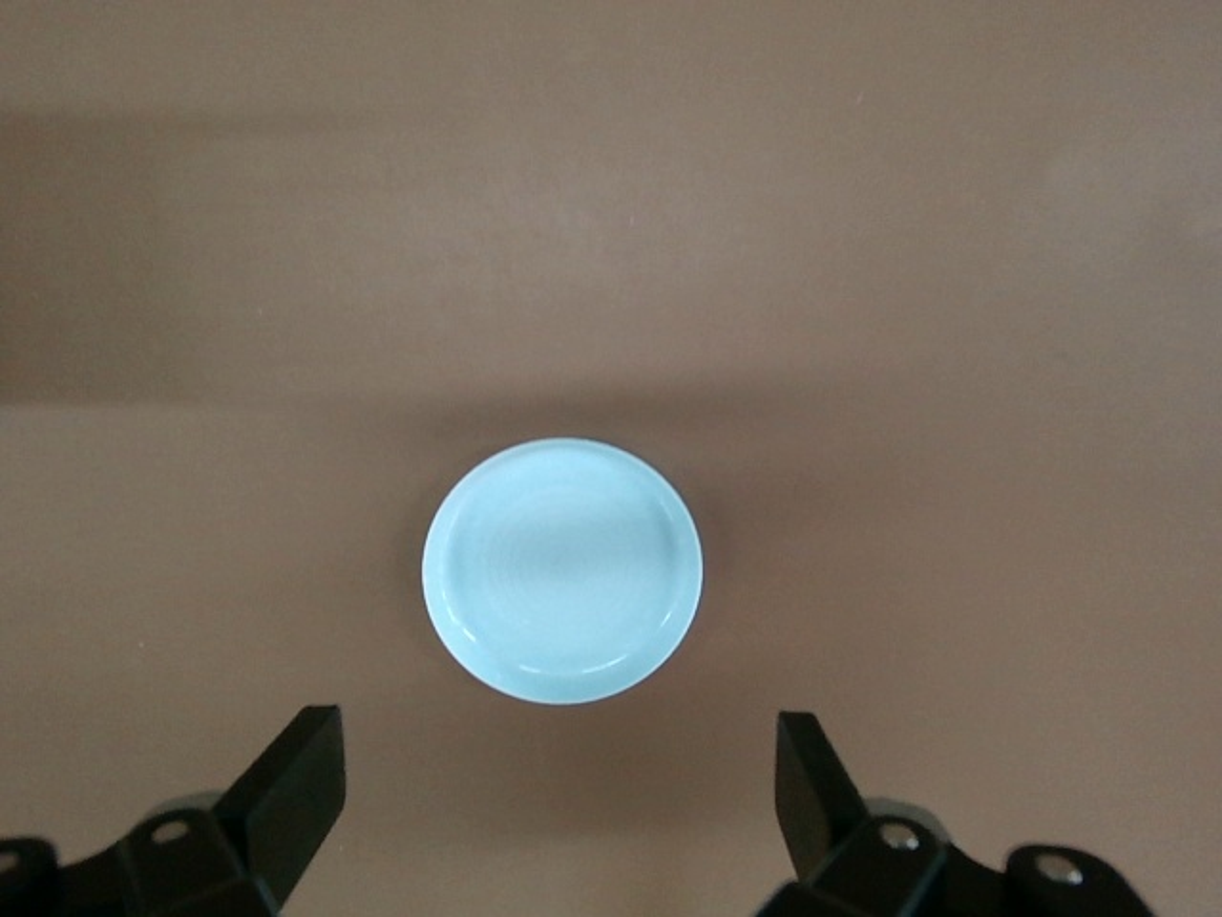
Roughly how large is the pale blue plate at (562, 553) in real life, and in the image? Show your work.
Actual size ≈ 18.5 cm
Edge pixels: (422, 572), (701, 572)
Size in the image = 701 − 422 = 279 px
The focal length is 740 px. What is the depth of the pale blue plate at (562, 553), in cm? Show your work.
Distance = focal length × actual size ÷ size in the image = 740 × 18.5 ÷ 279 = 49.1 cm
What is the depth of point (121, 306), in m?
0.454
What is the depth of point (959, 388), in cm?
49.2
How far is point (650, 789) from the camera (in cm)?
53.8
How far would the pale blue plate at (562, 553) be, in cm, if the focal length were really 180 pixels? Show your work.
Distance = focal length × actual size ÷ size in the image = 180 × 18.5 ÷ 279 = 11.9 cm
